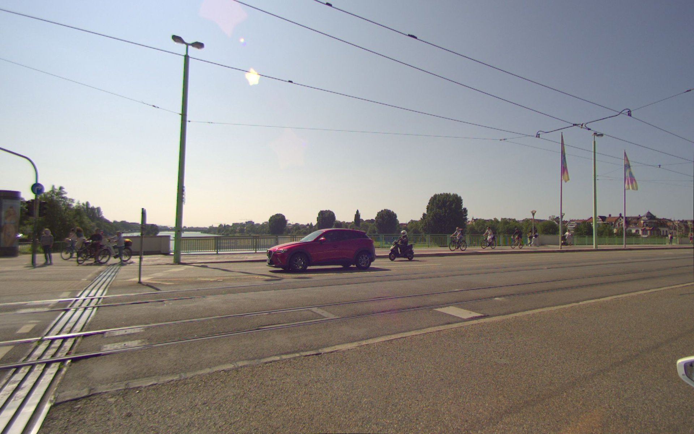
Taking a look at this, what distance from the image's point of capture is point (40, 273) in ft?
36.8

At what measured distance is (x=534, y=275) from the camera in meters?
10.4

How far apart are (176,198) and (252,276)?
956 centimetres

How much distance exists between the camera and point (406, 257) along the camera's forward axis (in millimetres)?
18148

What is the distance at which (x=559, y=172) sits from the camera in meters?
31.5

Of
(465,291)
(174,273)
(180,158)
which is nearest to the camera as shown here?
(465,291)

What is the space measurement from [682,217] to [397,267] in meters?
72.0

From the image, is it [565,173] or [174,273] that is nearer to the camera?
[174,273]

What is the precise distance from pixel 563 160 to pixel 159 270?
32445mm

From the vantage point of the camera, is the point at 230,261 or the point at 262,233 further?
the point at 262,233

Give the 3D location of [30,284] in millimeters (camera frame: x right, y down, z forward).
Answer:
(-7727, 1507, 8619)

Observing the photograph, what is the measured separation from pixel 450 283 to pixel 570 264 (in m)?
7.80

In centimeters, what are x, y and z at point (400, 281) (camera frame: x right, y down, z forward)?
(129, 151, 904)

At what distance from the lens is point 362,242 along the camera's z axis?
44.6 feet

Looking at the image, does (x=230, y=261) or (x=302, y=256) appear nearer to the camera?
(x=302, y=256)

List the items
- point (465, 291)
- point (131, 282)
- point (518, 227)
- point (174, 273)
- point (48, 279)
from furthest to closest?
point (518, 227) > point (174, 273) > point (48, 279) > point (131, 282) > point (465, 291)

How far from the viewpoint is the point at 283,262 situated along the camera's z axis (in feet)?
40.4

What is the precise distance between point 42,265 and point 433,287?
1646cm

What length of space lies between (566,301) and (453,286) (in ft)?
7.83

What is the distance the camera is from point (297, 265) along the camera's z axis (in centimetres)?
1237

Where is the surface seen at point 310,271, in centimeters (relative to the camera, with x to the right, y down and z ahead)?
(-126, 160, 1154)

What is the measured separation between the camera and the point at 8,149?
53.9 feet

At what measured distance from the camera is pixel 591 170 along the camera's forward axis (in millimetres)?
34575
